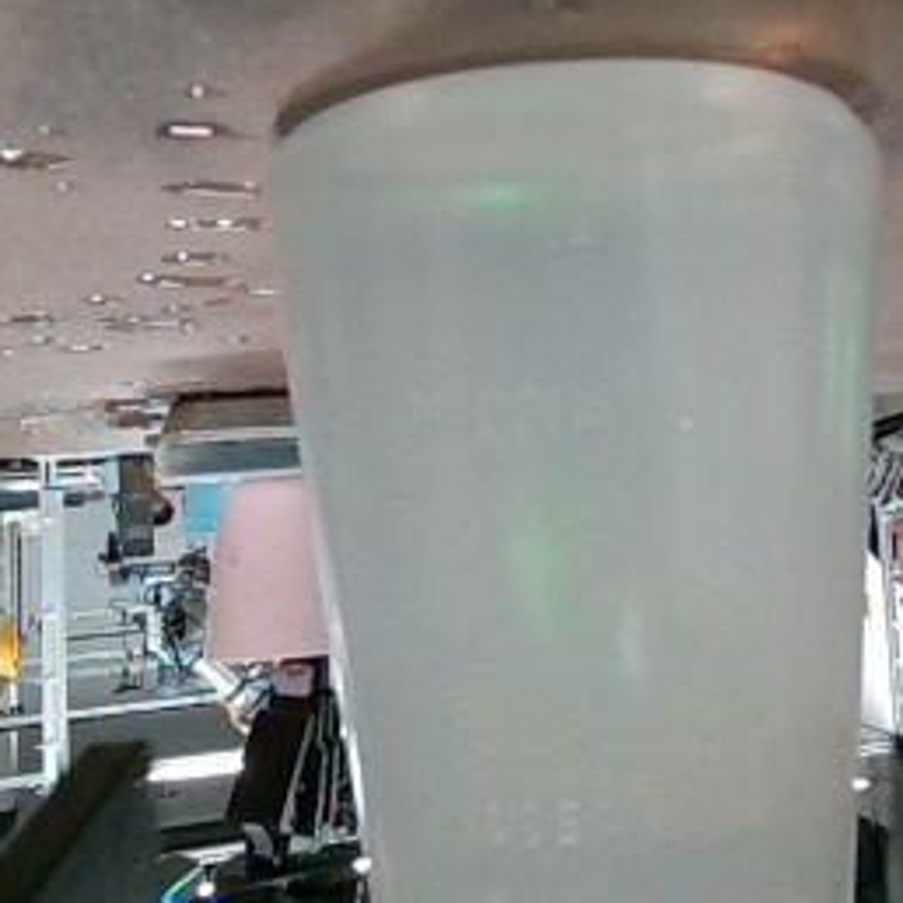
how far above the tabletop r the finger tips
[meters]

0.075 meters.

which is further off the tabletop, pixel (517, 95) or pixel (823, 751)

Pixel (823, 751).

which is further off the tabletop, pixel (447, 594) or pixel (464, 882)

Pixel (464, 882).

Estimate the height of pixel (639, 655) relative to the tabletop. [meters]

0.057 meters.

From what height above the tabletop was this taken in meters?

0.038 meters.

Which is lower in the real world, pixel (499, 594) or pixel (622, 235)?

Pixel (622, 235).

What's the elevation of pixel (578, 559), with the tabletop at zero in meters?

0.048 meters.

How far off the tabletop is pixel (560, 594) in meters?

0.051 meters.

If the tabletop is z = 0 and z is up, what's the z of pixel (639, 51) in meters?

0.000 meters.

